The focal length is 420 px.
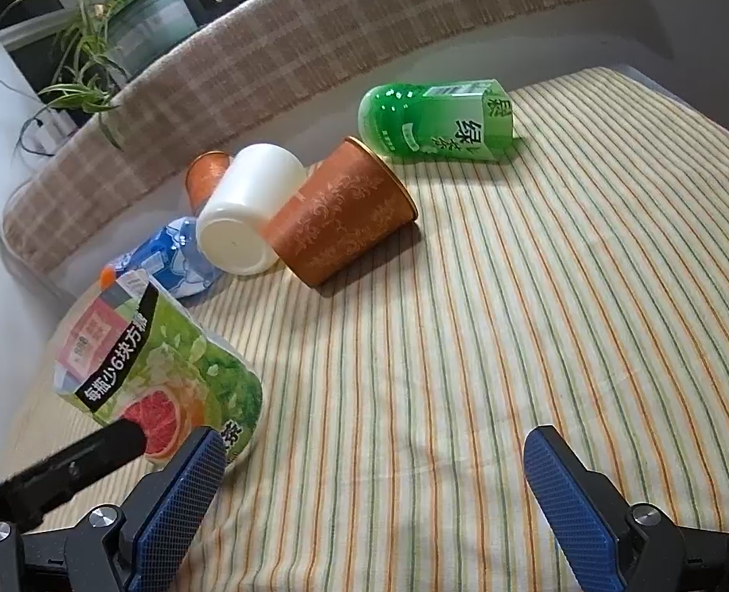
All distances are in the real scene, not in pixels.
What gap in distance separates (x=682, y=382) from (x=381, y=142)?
0.28 metres

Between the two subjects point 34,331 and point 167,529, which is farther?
point 34,331

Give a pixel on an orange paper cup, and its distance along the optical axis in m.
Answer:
(345, 212), 0.248 m

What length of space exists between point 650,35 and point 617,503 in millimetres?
550

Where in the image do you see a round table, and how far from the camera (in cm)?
[584,340], 17.2 cm

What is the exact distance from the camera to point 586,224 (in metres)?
0.22

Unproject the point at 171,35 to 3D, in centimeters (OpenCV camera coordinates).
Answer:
(-28.0, -38.0, 46.7)

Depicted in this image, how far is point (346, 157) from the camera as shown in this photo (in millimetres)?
250

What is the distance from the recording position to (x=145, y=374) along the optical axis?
0.546 ft

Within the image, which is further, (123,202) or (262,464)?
(123,202)

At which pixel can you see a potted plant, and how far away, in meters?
[139, 16], 0.423 meters

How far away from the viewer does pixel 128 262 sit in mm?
340

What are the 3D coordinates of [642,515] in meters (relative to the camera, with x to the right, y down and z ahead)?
(0.057, 0.044, 0.062)

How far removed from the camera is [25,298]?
549 mm

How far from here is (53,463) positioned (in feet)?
0.39

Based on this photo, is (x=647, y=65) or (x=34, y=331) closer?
(x=647, y=65)

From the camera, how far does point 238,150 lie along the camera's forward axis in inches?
18.25

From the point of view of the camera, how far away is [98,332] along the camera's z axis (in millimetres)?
212

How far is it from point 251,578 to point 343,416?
9.6 centimetres

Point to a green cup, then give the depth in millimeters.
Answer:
(439, 121), 288 millimeters

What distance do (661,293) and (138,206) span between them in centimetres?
58.6
